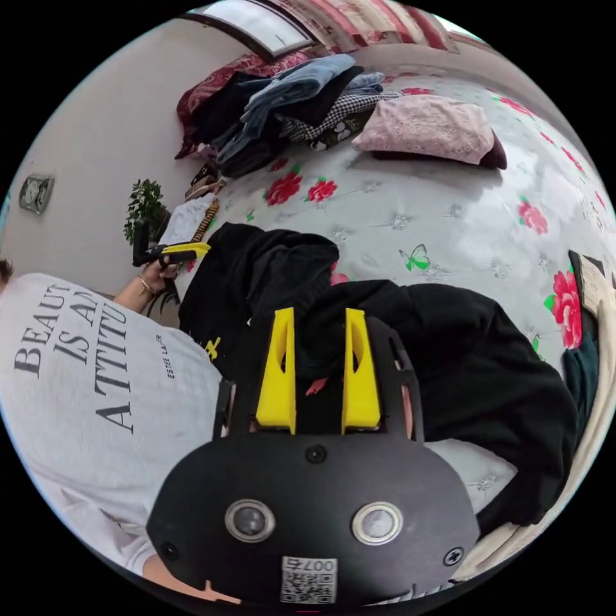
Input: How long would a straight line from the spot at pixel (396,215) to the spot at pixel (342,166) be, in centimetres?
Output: 23.8 cm.
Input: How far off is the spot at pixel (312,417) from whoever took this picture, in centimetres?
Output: 27.5 cm.
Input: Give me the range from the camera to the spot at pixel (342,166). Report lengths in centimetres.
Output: 37.9 cm.
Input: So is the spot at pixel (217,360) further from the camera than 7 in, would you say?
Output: Yes.
